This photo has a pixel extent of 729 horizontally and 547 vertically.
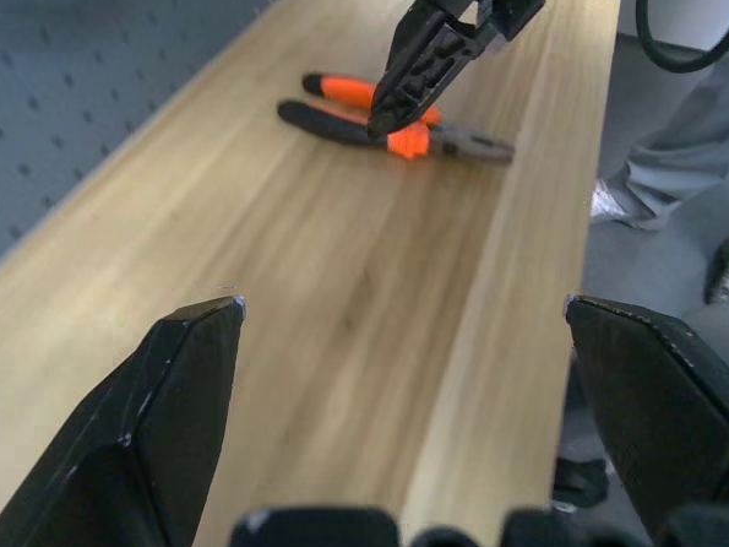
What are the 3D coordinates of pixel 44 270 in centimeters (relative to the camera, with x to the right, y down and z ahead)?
(-16.1, -0.2, 24.1)

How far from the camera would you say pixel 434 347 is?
0.737ft

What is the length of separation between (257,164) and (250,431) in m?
0.159

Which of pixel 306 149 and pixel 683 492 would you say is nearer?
pixel 683 492

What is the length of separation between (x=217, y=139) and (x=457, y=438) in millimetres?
225

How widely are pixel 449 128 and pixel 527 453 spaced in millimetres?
192

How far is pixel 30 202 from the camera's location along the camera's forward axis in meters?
0.249

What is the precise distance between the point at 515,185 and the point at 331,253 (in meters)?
0.119

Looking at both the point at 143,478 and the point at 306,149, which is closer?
the point at 143,478

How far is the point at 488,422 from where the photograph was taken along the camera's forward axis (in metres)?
0.206

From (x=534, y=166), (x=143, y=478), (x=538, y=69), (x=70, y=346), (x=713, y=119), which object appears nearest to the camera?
(x=143, y=478)

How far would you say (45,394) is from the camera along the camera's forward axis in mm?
205

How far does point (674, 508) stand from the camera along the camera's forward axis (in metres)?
0.068

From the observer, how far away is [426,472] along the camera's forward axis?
194 millimetres

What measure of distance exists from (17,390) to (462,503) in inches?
7.56

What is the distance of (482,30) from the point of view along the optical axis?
0.207 meters

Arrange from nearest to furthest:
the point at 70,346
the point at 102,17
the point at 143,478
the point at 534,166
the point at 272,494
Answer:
the point at 143,478 < the point at 272,494 < the point at 70,346 < the point at 102,17 < the point at 534,166

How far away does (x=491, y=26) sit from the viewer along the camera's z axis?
20.5 centimetres

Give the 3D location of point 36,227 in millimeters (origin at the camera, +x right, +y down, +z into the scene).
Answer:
(-175, -25, 256)

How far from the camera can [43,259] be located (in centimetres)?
24.5

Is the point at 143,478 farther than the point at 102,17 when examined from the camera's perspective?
No

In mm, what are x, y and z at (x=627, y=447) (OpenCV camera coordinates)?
(45, 30, 81)

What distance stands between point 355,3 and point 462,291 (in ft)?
0.973
